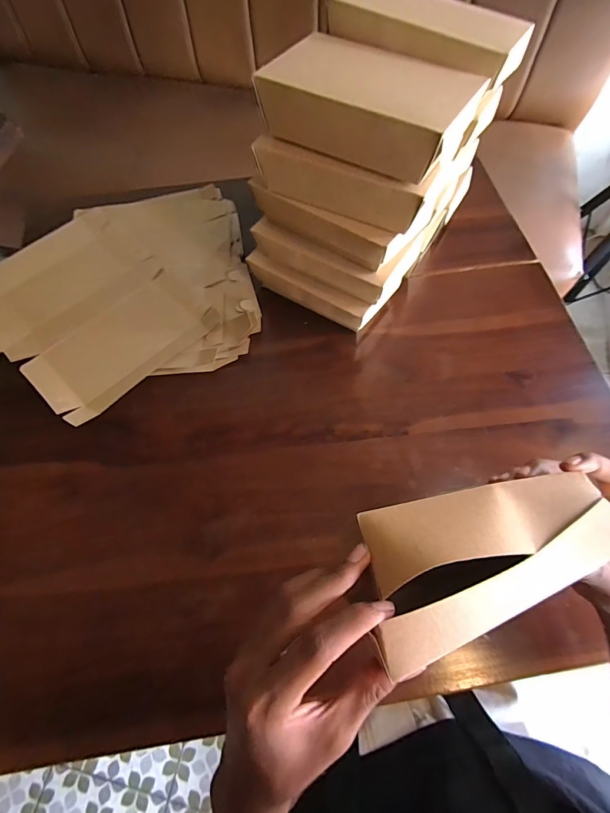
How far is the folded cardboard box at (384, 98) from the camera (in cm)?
36.1
